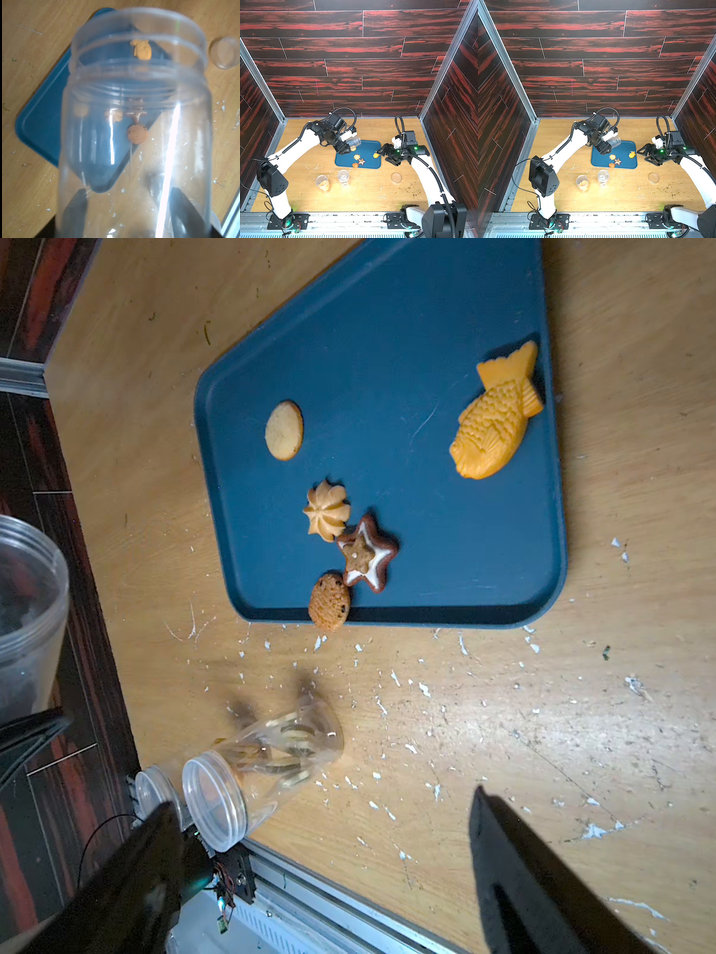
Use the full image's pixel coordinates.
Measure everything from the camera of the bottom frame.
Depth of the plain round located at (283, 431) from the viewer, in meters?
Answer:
0.31 m, roughly.
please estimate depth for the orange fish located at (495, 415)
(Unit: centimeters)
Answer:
21 cm, roughly.
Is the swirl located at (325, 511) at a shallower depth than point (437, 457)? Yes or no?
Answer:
No.
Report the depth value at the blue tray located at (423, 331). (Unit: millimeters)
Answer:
It's 239 mm away.
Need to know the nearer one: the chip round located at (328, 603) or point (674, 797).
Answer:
Closer: point (674, 797)
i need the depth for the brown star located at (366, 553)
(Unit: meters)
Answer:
Roughly 0.27 m.
